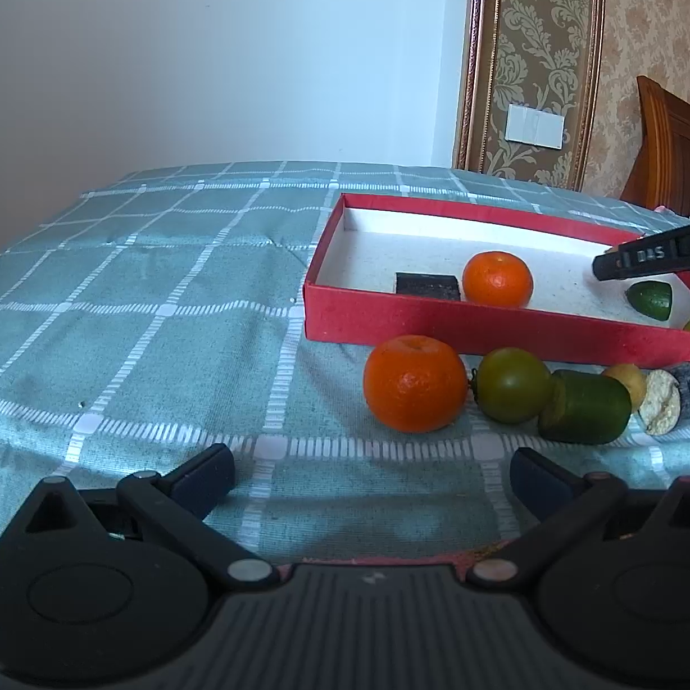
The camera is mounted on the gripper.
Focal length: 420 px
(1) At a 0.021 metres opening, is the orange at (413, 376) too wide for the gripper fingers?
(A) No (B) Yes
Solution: (B) Yes
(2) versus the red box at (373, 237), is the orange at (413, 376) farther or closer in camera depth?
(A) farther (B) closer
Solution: (B) closer
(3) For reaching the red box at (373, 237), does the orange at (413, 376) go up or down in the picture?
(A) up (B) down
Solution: (A) up
